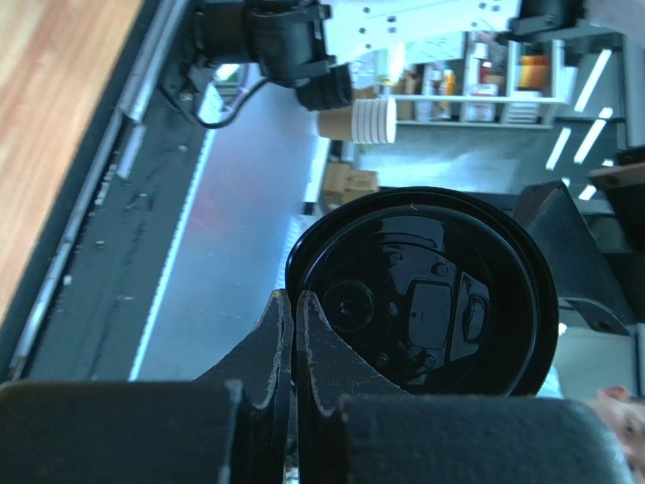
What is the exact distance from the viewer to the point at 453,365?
0.516 ft

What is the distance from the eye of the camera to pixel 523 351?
149 mm

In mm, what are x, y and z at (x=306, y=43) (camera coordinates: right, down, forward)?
(-16, -194, 427)

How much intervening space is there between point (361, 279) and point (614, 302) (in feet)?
0.55

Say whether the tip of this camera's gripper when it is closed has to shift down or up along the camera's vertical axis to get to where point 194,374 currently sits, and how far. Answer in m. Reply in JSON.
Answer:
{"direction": "down", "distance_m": 0.149}

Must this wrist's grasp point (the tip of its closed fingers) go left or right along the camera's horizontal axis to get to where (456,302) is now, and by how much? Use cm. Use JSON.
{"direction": "right", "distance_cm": 5.8}

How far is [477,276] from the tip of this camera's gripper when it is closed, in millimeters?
67

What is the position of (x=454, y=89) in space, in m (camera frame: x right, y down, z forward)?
(1.241, -1.438, 4.204)

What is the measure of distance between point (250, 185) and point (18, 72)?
38.2 cm

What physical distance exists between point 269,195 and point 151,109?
32.2 centimetres

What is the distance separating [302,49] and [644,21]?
0.936ft

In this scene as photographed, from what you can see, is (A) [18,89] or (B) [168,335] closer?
(A) [18,89]

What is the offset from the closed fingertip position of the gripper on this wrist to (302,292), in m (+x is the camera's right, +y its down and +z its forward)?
(0.003, -0.004, -0.009)

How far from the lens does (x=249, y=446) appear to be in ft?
0.14

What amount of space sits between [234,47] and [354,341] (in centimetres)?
39.8

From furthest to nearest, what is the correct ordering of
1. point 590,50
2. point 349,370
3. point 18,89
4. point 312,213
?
1. point 590,50
2. point 312,213
3. point 18,89
4. point 349,370

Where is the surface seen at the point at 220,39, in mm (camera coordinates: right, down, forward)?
(-109, -213, 455)

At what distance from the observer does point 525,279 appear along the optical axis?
6.03 inches

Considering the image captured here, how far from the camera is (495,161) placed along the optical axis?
4.14m

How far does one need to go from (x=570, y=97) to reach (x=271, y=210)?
429.9 cm

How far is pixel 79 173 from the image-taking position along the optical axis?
0.35 meters

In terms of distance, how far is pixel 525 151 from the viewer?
4.11 meters

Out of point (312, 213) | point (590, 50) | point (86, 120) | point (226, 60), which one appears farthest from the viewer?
point (590, 50)

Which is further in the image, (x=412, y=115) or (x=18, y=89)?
(x=412, y=115)

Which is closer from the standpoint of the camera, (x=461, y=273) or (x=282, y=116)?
(x=461, y=273)

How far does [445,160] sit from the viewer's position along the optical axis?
421.7 centimetres

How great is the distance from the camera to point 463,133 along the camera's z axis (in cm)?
423.8
